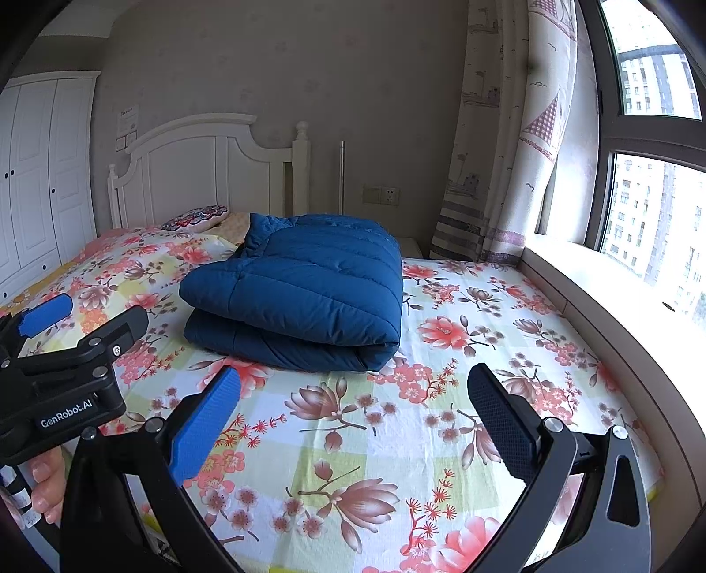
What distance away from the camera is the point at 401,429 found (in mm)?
279

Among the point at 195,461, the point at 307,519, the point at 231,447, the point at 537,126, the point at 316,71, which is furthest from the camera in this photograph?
the point at 316,71

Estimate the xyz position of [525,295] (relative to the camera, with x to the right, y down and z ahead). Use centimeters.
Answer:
(42.1, 0.8, 58.1)

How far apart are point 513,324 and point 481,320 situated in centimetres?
7.4

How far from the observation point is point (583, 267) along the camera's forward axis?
61.1 cm

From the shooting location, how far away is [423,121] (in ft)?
3.652

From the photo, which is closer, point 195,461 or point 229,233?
point 195,461

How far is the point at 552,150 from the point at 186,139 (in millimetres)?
1761

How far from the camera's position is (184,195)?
1.342 m

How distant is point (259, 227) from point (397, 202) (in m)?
0.974

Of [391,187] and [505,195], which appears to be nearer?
[505,195]

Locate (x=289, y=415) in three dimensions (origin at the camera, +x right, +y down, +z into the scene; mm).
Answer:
(-77, 144, 288)

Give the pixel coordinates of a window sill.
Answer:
[618, 287]

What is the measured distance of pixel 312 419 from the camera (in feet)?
0.940

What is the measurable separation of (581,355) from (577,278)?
25.2 centimetres

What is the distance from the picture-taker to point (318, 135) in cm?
120.1

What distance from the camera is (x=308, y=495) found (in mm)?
205

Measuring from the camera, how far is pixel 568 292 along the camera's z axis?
52.6 centimetres
